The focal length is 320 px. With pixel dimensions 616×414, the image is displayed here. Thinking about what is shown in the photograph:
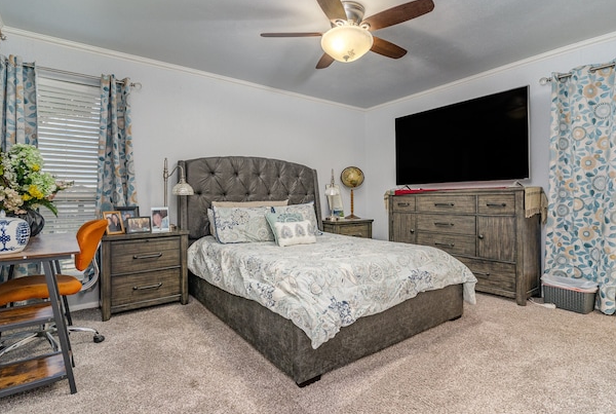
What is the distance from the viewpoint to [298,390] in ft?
5.48

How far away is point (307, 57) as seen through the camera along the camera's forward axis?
3.24 metres

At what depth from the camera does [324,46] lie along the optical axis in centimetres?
226

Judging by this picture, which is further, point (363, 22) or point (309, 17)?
point (309, 17)

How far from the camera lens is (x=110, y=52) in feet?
10.3

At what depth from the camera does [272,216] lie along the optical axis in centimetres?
306

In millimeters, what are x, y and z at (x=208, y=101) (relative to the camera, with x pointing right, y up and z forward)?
(-1126, 1204, 3714)

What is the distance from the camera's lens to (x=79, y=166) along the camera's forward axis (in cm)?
303

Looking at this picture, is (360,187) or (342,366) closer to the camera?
(342,366)

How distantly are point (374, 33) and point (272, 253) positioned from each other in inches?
80.3

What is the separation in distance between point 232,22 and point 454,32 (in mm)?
1871

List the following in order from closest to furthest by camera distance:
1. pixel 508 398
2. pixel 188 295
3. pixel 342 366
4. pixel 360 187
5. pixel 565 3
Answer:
pixel 508 398 → pixel 342 366 → pixel 565 3 → pixel 188 295 → pixel 360 187

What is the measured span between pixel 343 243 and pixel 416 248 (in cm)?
62

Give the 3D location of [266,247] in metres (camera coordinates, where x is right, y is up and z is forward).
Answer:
(-0.35, -0.34, 2.73)

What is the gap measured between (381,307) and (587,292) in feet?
6.97

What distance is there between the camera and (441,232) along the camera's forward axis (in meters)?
3.63

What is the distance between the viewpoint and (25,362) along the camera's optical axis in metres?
1.76

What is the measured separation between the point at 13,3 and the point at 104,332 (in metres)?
2.49

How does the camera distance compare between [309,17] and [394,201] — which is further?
[394,201]

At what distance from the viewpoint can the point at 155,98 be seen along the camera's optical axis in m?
3.39

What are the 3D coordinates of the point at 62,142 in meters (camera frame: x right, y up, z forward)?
(-2.21, 0.58, 2.96)

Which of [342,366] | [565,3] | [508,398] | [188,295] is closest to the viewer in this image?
[508,398]

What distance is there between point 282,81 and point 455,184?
97.3 inches
